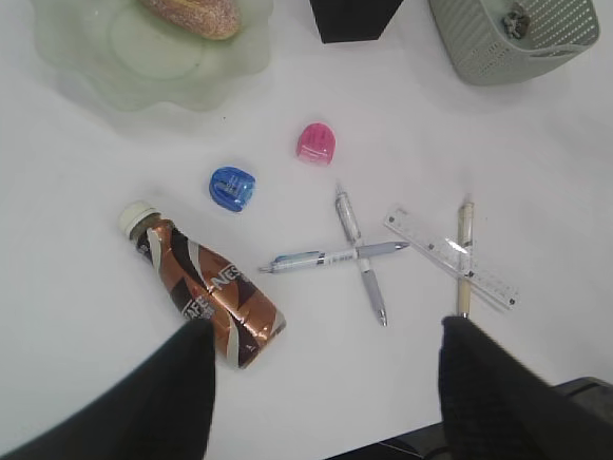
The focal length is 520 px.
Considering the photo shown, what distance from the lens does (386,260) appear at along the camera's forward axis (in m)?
0.528

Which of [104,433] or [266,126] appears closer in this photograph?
[104,433]

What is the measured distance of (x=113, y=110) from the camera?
1.617 feet

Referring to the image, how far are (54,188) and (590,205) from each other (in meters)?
0.582

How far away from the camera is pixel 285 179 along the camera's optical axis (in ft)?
1.711

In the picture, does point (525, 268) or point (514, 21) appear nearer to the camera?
point (525, 268)

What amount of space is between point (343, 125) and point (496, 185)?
191mm

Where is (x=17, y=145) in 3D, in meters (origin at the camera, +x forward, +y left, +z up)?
(0.461, 0.252, 0.074)

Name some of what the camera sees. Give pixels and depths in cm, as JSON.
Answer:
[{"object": "coffee bottle", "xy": [209, 288], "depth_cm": 41.6}]

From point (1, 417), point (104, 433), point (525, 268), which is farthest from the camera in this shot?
point (525, 268)

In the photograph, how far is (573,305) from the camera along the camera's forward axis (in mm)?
574

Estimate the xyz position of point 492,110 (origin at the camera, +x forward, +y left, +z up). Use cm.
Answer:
(61.8, -22.3, 14.4)

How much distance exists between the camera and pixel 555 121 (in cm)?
64.0

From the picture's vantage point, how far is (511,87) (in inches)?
25.07

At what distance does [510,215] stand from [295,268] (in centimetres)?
26.2

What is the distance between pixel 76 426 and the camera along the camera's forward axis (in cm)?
7.7

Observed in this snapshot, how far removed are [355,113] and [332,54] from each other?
0.074m

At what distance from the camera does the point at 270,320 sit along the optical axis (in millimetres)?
423
